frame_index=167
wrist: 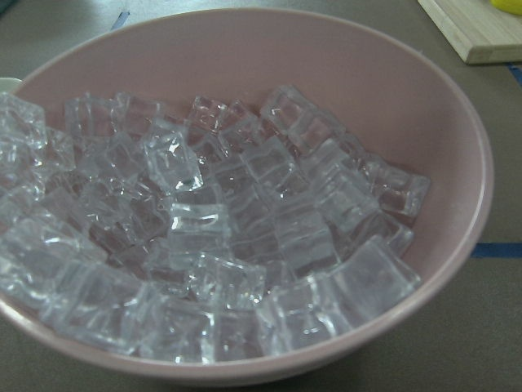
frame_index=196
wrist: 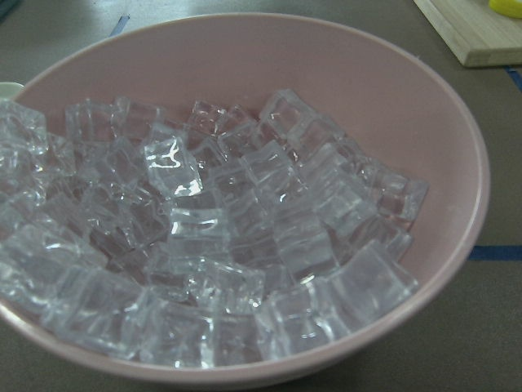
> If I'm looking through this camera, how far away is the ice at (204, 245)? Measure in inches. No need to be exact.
It's about 7 inches away.
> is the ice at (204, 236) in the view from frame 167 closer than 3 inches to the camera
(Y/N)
N
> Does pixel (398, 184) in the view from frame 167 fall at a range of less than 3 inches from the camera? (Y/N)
N
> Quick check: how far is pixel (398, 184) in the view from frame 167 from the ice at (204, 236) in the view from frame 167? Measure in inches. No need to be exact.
That's roughly 4 inches.
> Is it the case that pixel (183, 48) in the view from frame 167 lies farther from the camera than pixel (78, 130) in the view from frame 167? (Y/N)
Y
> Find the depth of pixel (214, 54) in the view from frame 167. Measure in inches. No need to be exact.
Estimated at 9 inches.
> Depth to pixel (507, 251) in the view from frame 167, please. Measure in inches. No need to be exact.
About 9 inches from the camera.
